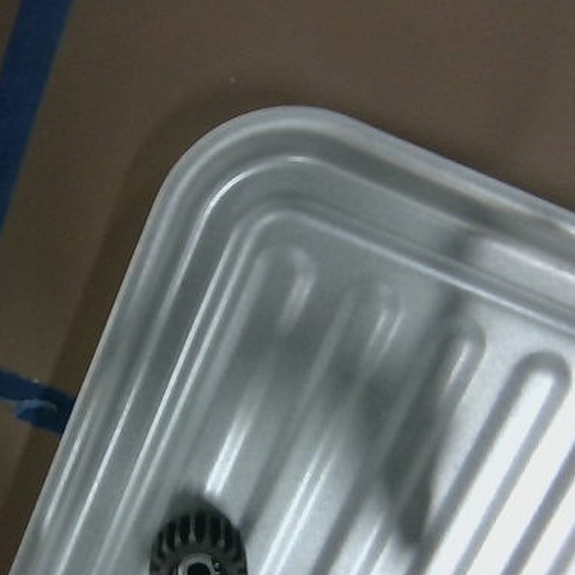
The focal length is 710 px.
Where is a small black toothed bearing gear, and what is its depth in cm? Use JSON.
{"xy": [198, 563], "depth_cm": 15.0}
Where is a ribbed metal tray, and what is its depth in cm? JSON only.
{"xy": [414, 371], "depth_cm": 15.0}
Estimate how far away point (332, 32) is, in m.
0.140
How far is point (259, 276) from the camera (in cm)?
14.8
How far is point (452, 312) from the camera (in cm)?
14.8
